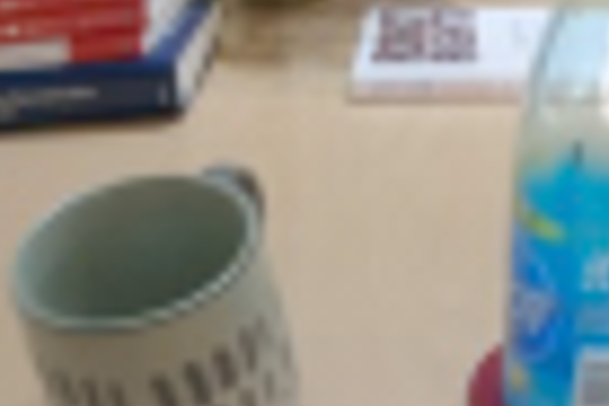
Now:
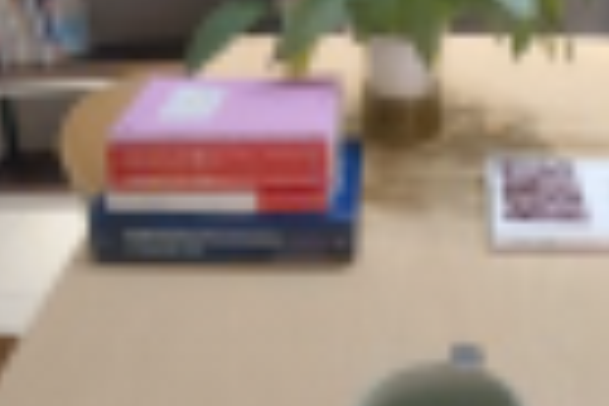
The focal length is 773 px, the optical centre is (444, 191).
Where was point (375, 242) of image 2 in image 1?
[214, 97]
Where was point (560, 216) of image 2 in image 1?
[440, 56]
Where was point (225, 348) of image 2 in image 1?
[4, 216]
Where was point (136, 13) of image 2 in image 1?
out of view
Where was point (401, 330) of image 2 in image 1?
hidden
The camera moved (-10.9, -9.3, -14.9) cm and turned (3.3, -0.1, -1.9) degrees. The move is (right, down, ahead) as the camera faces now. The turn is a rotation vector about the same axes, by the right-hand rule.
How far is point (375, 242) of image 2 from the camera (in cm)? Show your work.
Match in image 1: (214, 97)
Lens distortion: too large to triangulate
Estimated depth: about 72.8 cm
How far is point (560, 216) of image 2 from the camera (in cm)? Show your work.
Match in image 1: (440, 56)
Lens distortion: small
Without the rotation = (440, 56) rotated by (-3.3, 0.1, 1.9) degrees = (445, 101)
Parallax in x = 445 - 560 = -115 px
Pixels from centre = 445 - 444 = 1 px
Depth = (focal length * move right - pixels from centre * move ahead) / parallax = (773 * (-10.9) - 1 * (-14.9)) / (-115) = (-8425.7 - (-14.9)) / (-115) = -8410.8 / (-115) = 73.1 cm
